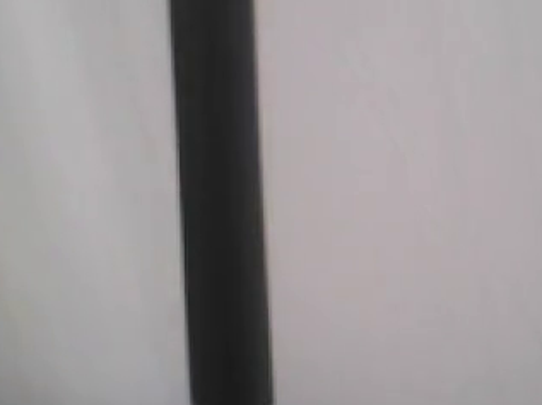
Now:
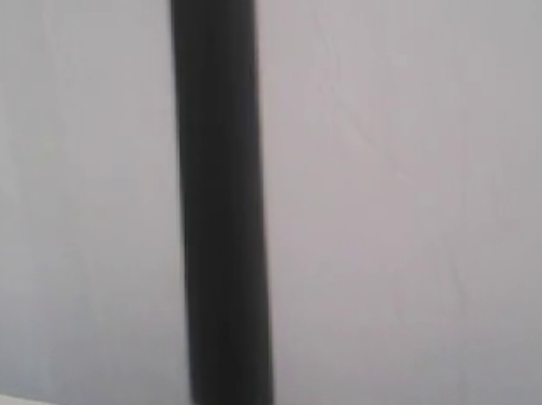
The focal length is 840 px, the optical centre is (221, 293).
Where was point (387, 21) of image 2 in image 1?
[464, 147]
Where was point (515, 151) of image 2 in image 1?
out of view
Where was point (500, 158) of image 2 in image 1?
out of view
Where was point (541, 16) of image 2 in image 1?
out of view
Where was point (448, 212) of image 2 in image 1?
out of view
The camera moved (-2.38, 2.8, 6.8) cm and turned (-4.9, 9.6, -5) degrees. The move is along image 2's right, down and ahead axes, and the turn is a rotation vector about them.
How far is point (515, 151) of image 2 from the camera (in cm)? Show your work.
Same point in image 1: out of view, so can't triangulate
Depth by eye: about 51.4 cm
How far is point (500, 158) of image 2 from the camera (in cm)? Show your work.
Same point in image 1: out of view, so can't triangulate
Depth by eye: about 51.9 cm
